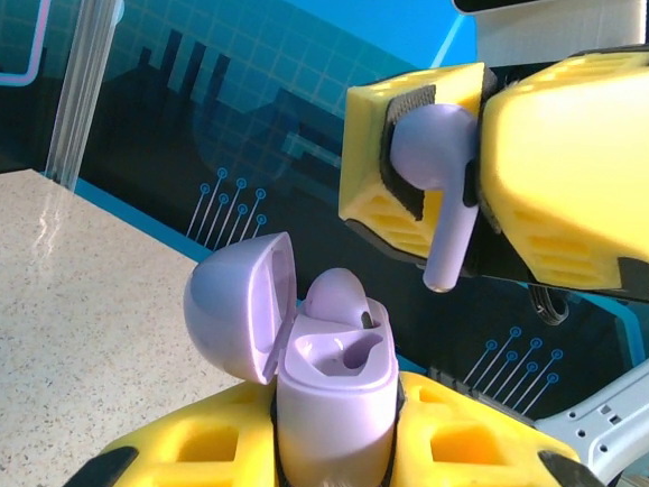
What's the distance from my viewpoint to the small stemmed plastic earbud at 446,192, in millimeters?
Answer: 75 millimeters.
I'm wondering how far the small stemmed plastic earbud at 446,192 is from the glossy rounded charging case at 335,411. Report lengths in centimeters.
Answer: That's roughly 4.0 centimeters.
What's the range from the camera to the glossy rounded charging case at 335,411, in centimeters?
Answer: It's roughly 6.3 centimeters from the lens.
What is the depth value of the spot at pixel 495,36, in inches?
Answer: 6.1 inches, roughly.
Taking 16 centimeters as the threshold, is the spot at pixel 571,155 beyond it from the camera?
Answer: nope
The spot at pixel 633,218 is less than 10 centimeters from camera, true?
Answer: yep
